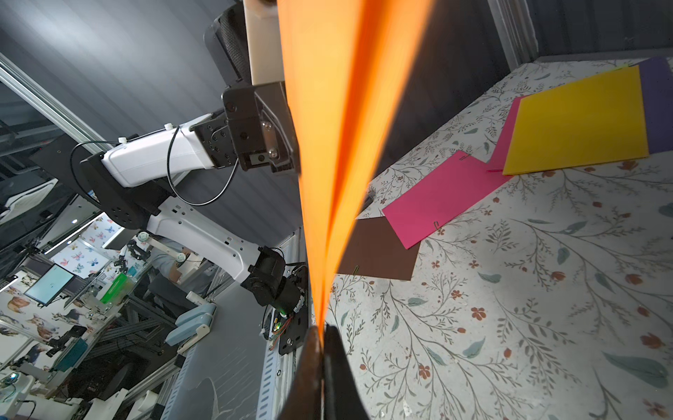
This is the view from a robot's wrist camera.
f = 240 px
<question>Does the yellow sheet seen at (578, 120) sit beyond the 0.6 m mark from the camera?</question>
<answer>No</answer>
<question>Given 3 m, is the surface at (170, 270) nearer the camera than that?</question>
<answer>Yes</answer>
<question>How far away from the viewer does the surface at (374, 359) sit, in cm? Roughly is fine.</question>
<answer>34 cm</answer>
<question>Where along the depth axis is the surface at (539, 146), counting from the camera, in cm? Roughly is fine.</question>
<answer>39 cm</answer>
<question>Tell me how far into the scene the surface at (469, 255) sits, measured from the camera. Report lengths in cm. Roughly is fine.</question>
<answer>35 cm</answer>
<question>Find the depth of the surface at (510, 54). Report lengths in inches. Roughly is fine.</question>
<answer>24 in</answer>
